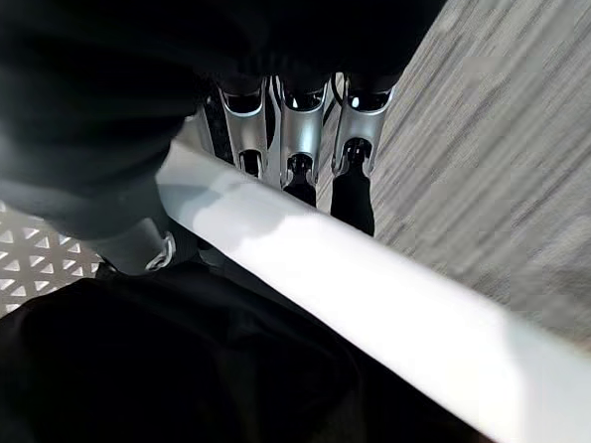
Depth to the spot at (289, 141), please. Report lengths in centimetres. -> about 13.3 cm
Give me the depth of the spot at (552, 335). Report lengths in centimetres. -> about 8.6 cm
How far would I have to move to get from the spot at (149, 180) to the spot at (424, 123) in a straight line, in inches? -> about 36.8 in
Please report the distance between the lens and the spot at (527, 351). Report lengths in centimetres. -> about 7.9 cm
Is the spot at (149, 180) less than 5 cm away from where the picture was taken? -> no
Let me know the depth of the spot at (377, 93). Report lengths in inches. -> about 4.3 in
